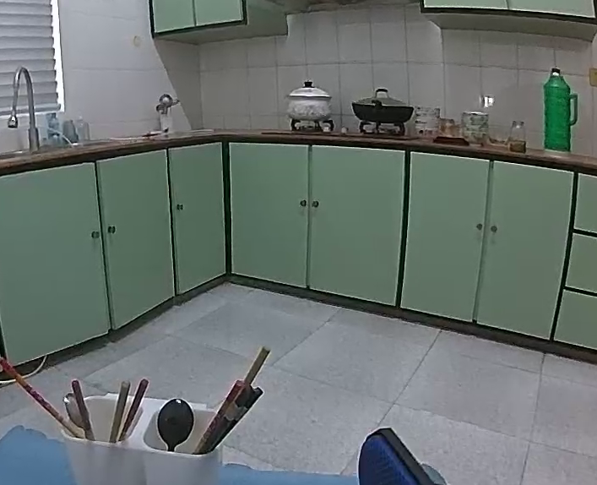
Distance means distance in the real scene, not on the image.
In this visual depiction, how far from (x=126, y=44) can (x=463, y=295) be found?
212.6 centimetres

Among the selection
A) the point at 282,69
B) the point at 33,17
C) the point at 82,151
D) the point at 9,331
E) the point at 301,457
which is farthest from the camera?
the point at 282,69

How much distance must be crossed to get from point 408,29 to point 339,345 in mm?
1646

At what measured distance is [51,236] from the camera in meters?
1.669

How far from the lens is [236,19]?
98.60 inches

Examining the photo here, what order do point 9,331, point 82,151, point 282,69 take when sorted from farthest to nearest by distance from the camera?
point 282,69 → point 82,151 → point 9,331

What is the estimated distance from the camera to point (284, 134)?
2502 millimetres

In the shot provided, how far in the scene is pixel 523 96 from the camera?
2.359 meters

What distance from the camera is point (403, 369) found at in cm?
187.8

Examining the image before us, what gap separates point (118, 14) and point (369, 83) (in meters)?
1.397

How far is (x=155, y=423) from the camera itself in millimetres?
458

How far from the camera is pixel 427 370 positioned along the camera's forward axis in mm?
1879

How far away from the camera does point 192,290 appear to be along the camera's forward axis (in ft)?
8.512

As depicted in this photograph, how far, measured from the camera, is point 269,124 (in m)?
3.054

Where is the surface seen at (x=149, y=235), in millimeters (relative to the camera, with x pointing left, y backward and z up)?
(630, -2137, 33)

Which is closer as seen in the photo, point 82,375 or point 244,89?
point 82,375

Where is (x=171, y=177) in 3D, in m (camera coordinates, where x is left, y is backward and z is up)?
(0.552, -2.242, 0.293)

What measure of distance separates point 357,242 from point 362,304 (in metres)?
0.298

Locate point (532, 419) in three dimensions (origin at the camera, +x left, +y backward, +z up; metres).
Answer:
(-0.821, -1.552, -0.549)

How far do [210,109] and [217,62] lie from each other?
0.306m

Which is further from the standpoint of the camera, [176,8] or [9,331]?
[176,8]

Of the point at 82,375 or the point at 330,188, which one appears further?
the point at 330,188

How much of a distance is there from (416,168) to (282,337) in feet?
2.968
